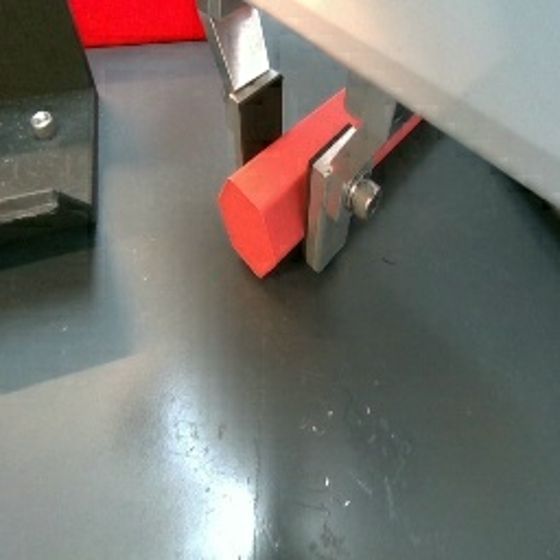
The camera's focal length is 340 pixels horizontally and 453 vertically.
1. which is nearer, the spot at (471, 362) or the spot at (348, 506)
the spot at (348, 506)
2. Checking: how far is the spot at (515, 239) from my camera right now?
15.7 centimetres
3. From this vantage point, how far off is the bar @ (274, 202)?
12.8 centimetres
